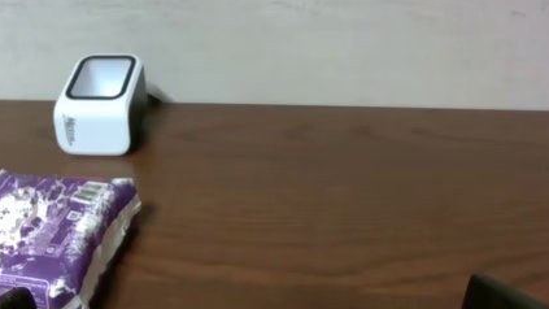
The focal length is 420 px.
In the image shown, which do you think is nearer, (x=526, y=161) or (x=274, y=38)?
(x=526, y=161)

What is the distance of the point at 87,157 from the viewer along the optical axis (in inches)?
18.66

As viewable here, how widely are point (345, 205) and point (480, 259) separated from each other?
119 millimetres

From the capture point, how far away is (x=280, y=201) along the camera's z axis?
406 mm

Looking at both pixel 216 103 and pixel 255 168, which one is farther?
pixel 216 103

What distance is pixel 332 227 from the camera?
1.230 feet

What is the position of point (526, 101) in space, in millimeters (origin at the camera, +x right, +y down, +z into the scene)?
(339, -71, 597)

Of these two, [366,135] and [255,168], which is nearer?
[255,168]

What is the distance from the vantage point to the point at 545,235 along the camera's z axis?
0.375 metres

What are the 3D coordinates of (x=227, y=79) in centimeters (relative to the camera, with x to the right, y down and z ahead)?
(-6.7, -10.5, 59.4)

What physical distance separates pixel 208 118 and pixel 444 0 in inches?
12.95

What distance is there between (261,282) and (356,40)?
1.198 feet

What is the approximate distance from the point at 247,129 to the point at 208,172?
11.3 centimetres

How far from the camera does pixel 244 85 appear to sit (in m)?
0.597

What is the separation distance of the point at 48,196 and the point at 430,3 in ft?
1.576

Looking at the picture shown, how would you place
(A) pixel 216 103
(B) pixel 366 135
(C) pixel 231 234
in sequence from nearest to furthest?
(C) pixel 231 234, (B) pixel 366 135, (A) pixel 216 103

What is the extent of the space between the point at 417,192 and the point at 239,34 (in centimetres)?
30.4

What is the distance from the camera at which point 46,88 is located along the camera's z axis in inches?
23.95

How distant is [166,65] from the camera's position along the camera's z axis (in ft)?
1.921

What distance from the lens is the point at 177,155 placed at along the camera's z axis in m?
0.481

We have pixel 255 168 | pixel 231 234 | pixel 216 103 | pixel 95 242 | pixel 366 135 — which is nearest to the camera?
pixel 95 242

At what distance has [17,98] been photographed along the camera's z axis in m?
0.617

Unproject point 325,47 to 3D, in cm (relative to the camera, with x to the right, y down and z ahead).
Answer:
(6.5, -14.1, 56.7)
